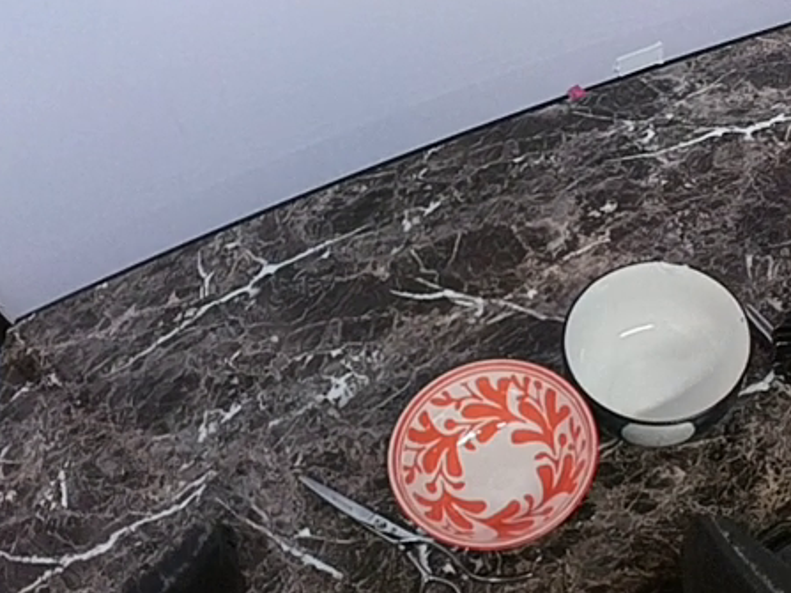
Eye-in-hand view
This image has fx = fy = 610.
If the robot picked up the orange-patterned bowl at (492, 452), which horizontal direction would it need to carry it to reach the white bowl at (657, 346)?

right

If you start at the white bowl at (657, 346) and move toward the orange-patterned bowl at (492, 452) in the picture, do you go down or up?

down

